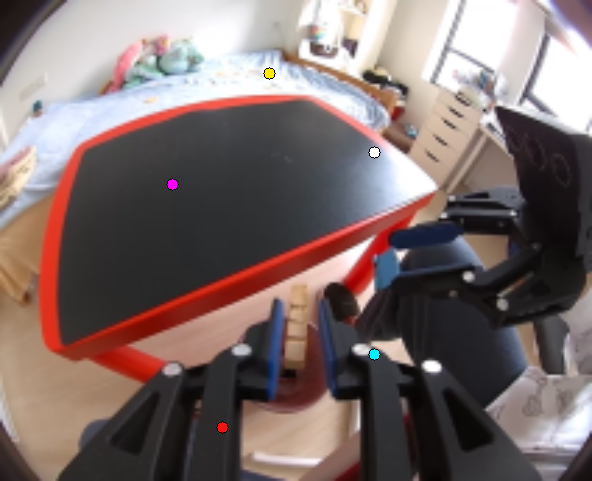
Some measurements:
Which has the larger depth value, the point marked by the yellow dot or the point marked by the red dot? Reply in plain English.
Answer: The point marked by the yellow dot lies farther out.
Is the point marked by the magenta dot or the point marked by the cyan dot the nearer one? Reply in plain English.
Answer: Closer: the point marked by the cyan dot
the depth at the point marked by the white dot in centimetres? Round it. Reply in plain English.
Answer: Roughly 44 cm from the viewpoint.
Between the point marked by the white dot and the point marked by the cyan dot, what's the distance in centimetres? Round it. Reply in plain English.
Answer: It comes to 46 cm.
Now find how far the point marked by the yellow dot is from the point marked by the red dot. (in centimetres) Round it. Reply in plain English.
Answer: 147 cm
